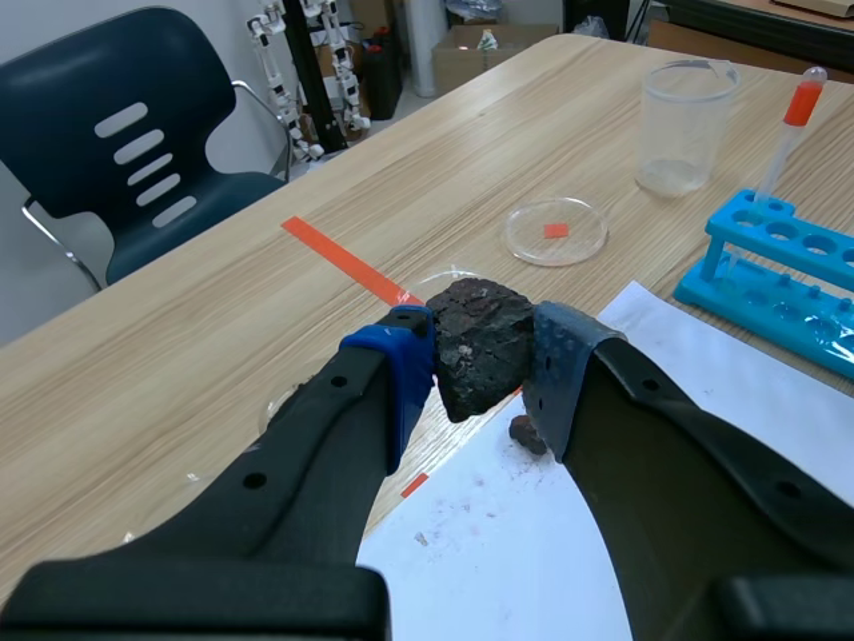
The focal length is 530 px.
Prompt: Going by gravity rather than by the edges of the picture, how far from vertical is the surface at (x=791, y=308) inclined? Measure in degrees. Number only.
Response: 87

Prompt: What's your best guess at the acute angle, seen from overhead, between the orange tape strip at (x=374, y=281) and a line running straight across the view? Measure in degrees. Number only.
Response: 47

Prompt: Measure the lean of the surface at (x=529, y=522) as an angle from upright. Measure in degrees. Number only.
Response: 89

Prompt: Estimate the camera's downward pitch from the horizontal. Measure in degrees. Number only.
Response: 46

